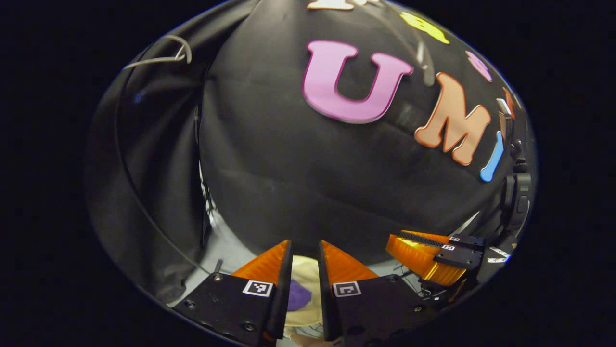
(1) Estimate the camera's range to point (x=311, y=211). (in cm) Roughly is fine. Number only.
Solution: 52
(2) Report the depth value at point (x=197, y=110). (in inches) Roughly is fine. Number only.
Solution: 15
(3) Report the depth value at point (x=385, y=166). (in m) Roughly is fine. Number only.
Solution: 0.40
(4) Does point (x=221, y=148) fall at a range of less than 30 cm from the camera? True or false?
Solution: False
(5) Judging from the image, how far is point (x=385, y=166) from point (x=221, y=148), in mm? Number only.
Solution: 523
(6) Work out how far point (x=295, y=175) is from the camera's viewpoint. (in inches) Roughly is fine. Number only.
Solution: 19
